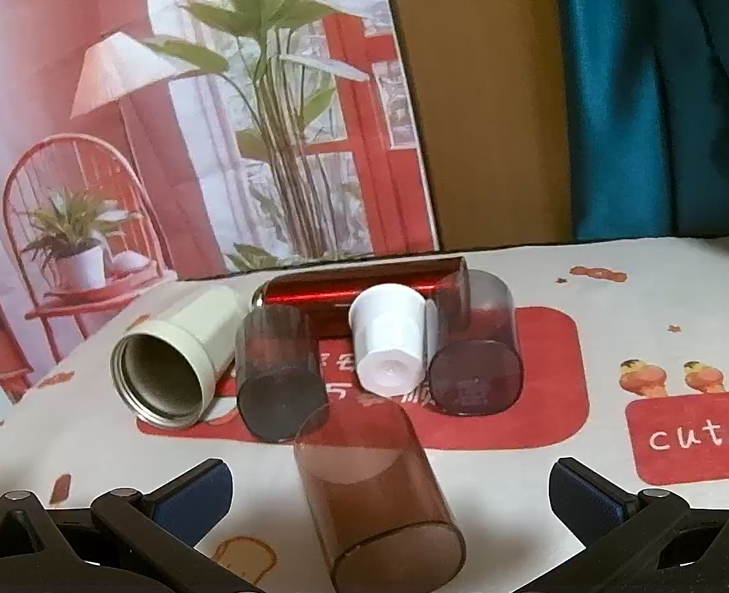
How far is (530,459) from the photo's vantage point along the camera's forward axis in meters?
0.26

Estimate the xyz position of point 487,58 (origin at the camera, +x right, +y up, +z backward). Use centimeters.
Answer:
(15.1, 31.1, -56.3)

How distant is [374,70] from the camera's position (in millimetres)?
707

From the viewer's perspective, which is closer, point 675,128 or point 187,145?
point 675,128

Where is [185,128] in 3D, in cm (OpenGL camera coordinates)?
(-31.4, 29.8, -77.8)

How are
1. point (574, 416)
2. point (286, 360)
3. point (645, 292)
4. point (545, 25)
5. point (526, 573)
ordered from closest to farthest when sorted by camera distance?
point (526, 573) → point (574, 416) → point (286, 360) → point (645, 292) → point (545, 25)

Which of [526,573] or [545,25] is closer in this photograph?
[526,573]

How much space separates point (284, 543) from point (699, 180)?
531 millimetres

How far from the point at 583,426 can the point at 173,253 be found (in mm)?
830

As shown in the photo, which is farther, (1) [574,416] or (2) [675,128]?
(2) [675,128]

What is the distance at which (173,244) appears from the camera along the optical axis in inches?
35.29

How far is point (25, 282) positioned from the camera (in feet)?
3.23

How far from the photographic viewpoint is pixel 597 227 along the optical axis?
52.7cm

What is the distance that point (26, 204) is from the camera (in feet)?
2.91

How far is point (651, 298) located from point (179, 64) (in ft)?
2.54

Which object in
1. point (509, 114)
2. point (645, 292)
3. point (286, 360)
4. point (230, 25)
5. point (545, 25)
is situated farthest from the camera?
point (230, 25)

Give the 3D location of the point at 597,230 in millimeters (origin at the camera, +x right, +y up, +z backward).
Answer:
(274, 84, -528)

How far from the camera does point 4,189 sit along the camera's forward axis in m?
0.88

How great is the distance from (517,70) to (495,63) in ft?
0.12

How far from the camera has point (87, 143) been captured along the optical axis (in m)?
0.80

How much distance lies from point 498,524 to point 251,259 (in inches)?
29.22

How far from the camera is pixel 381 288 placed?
36.7cm

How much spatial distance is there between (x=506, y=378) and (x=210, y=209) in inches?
27.72
